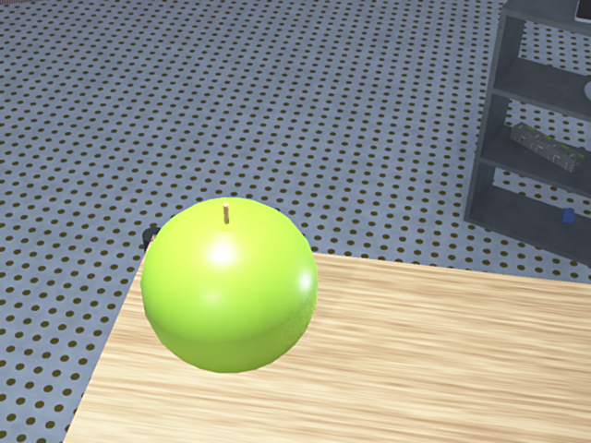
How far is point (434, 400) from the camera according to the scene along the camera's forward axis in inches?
15.31

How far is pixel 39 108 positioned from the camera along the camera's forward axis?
114.73 inches

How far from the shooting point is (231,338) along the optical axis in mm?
357

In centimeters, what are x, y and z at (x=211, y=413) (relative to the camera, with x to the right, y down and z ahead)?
(-3.7, 8.6, 38.2)

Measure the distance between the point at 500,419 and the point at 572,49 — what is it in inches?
122.99

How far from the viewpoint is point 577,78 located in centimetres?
222.1

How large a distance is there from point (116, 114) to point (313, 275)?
102.81 inches

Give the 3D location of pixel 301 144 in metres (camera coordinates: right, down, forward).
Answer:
(0.019, -0.250, 2.766)

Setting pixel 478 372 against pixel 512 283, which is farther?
pixel 512 283

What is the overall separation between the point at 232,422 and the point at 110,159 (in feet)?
7.88

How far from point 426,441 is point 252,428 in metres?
0.08

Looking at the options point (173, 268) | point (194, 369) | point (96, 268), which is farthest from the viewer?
point (96, 268)

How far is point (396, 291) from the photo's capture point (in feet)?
1.45

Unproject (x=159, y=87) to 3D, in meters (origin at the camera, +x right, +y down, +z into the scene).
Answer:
(-0.483, -0.476, 3.025)

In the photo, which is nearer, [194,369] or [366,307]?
[194,369]

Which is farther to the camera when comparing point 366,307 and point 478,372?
point 366,307

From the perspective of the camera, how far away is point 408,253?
2.37m

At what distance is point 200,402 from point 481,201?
2224 millimetres

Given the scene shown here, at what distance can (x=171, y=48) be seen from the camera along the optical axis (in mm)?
3236

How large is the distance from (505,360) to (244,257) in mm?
141

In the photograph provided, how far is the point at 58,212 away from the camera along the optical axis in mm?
2494

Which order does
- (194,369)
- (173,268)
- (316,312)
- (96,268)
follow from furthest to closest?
(96,268) > (316,312) > (194,369) > (173,268)

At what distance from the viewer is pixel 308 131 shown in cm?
282.3
